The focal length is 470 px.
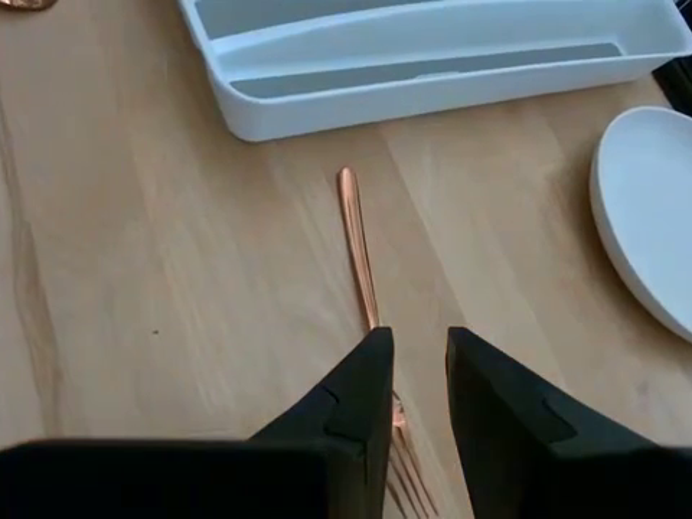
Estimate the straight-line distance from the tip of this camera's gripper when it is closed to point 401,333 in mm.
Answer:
134

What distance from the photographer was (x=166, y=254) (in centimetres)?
22.1

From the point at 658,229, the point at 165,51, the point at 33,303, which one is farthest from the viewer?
the point at 658,229

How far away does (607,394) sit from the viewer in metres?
0.263

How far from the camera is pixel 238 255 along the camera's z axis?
231mm

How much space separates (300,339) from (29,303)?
0.369ft

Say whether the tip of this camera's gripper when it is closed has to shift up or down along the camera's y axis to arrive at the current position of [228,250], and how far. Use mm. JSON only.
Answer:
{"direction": "up", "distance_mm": 24}

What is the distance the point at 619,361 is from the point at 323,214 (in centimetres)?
20.1

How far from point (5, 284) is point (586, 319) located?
30.0cm

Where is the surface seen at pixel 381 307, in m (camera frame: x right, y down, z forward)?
(0.019, 0.025, 0.243)

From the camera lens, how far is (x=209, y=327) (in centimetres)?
21.4

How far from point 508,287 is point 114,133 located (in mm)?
227

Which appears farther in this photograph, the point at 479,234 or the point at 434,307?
the point at 479,234

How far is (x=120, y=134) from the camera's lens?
238 mm

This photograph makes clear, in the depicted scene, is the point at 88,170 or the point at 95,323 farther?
the point at 88,170

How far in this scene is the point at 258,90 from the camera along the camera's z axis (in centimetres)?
26.5

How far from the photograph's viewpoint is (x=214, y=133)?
0.831ft

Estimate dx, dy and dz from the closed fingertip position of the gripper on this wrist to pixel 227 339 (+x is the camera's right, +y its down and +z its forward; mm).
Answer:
(-71, 17, 106)

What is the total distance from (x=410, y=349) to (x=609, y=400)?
5.05 inches

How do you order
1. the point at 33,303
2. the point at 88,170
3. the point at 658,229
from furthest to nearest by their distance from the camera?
the point at 658,229
the point at 88,170
the point at 33,303

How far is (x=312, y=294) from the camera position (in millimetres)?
234

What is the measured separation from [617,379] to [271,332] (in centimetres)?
20.7

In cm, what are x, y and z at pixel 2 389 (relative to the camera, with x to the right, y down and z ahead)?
(-13.0, 4.9, 18.4)

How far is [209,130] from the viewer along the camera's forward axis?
0.253m

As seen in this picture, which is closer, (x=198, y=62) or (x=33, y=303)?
(x=33, y=303)

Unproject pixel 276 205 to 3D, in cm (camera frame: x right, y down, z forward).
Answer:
(-3.6, -2.8, 24.8)

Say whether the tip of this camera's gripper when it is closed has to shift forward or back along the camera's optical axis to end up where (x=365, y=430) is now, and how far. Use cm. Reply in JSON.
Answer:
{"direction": "back", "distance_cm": 4.8}
